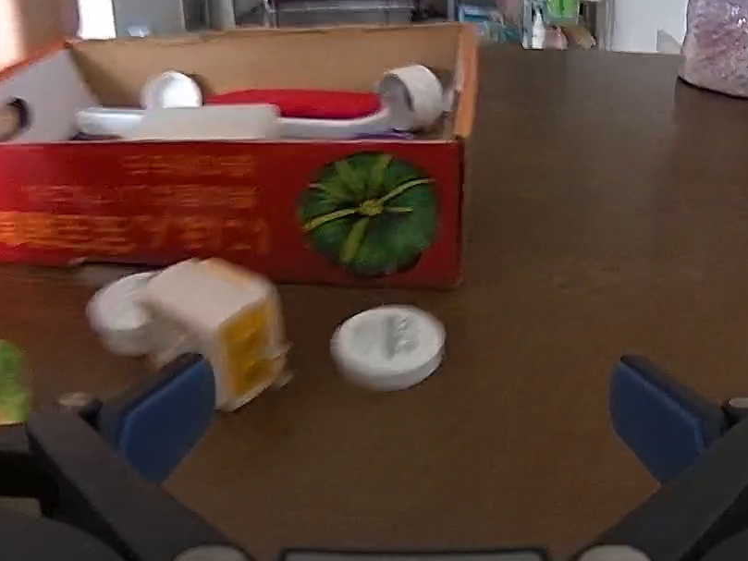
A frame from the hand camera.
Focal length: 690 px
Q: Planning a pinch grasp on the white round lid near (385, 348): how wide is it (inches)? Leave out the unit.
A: 1.6
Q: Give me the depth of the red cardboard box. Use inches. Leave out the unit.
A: 11.2
